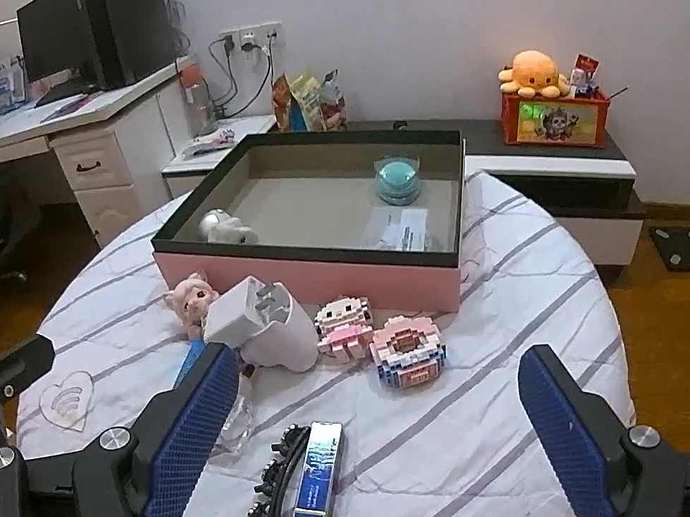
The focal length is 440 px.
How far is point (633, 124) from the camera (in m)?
1.353
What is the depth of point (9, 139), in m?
1.107
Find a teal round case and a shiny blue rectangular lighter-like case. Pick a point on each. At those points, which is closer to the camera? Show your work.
Teal round case: pixel (397, 177), depth ≈ 47.0 cm
Shiny blue rectangular lighter-like case: pixel (318, 481), depth ≈ 22.6 cm
Depths: 22.6 < 47.0
Closer: shiny blue rectangular lighter-like case
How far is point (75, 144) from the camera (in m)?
1.095
